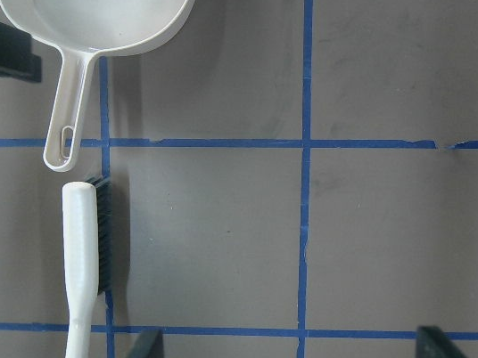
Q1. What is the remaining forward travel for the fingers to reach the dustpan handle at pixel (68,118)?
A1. 301mm.

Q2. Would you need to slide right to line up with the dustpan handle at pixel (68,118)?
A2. Nope.

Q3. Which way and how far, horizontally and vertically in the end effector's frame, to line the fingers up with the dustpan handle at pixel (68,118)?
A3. Left: 219mm; up: 106mm.

